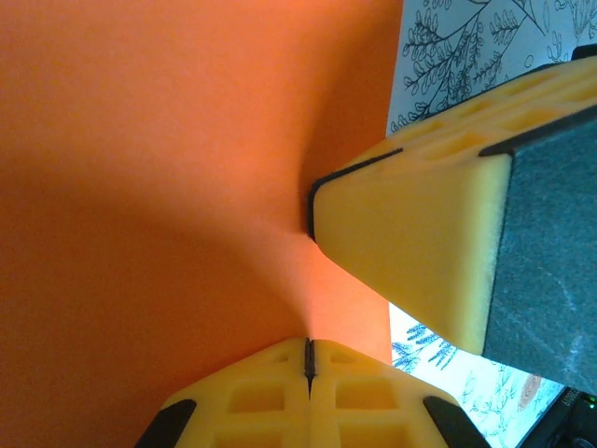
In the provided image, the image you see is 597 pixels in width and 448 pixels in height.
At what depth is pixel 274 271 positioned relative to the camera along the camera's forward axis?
0.269 ft

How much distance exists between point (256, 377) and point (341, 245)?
32 millimetres

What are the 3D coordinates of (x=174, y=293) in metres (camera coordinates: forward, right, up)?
(0.068, -0.024, -0.013)

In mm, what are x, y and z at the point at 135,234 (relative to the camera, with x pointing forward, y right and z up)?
(61, -28, -2)

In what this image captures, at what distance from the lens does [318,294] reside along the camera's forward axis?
0.305 feet

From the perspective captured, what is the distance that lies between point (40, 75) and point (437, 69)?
0.093 metres

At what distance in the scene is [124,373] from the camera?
0.066 m

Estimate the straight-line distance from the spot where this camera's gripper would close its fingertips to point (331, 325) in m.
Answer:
0.011

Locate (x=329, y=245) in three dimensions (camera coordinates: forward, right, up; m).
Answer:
(0.080, 0.006, -0.005)

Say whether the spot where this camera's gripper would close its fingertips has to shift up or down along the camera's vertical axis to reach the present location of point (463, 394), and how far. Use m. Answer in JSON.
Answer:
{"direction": "down", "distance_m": 0.047}

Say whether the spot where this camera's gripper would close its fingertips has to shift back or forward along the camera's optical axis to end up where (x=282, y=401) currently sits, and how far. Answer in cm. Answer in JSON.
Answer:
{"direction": "back", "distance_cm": 2.3}

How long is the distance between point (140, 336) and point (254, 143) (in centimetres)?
4.2

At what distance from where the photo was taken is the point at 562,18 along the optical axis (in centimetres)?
14.0

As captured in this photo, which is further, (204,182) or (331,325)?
(331,325)

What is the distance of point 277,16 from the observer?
0.067m

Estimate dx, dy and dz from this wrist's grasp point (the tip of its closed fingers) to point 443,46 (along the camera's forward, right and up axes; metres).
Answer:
(0.006, 0.037, 0.084)

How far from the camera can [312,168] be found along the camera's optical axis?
0.082 m

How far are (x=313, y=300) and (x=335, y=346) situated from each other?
13 millimetres

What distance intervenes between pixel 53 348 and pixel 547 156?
7.9 cm

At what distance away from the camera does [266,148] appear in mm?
73

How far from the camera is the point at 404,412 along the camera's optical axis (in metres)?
0.060

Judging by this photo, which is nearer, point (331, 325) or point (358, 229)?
point (358, 229)

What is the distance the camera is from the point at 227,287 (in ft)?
0.246

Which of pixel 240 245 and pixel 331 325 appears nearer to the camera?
pixel 240 245

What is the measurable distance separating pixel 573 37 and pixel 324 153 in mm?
140
